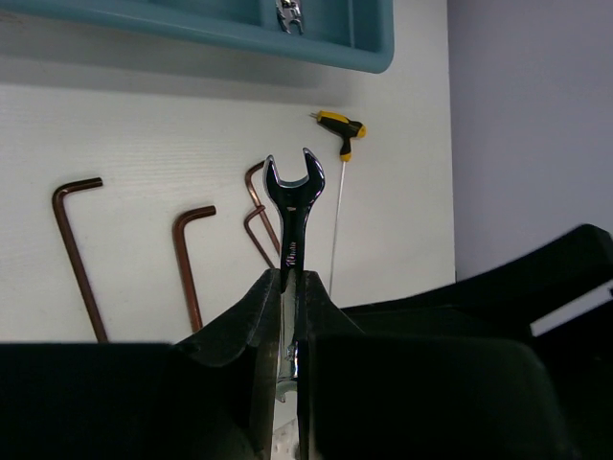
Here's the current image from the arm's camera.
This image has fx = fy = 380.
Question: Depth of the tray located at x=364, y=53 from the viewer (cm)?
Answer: 37 cm

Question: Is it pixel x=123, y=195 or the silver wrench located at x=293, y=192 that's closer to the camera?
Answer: the silver wrench located at x=293, y=192

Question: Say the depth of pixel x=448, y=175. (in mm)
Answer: 661 mm

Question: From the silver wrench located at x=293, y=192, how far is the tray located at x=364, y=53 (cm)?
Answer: 30 cm

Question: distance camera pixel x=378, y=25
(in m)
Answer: 0.39 m

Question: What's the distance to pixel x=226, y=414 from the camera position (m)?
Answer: 0.06 m

